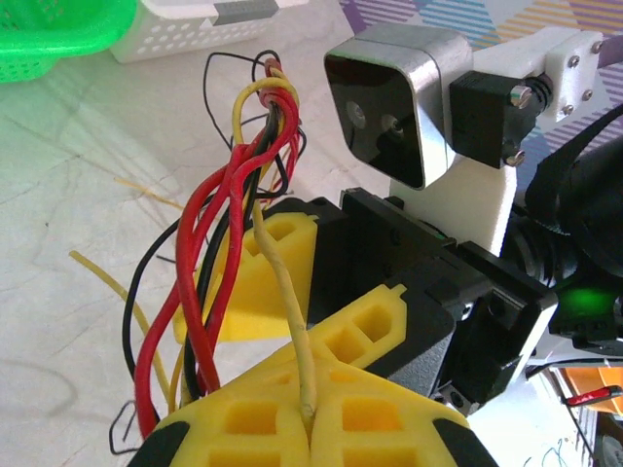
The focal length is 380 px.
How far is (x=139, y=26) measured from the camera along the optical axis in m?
0.285

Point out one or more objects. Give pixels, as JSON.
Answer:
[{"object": "single yellow-tan strand", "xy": [283, 293]}]

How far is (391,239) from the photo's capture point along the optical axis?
0.473 feet

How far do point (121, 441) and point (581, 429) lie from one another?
93.2 centimetres

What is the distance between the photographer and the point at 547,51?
0.333 ft

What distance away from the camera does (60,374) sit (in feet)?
0.819

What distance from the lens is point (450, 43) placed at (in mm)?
99

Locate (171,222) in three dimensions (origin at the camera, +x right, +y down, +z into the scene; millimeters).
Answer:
(-115, -11, 327)

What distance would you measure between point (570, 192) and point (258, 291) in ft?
0.434

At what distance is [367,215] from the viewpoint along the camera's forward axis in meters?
0.152

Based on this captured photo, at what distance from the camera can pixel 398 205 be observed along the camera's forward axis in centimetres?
16.0

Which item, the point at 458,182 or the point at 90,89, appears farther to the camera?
the point at 90,89

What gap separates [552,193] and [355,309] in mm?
109

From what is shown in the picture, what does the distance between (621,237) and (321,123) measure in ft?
1.295

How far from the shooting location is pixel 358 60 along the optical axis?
0.110 m

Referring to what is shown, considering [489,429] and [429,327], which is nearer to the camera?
[429,327]

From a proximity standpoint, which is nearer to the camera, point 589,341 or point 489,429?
point 589,341

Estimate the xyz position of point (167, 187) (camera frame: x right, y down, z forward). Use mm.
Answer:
(-121, -42, 334)
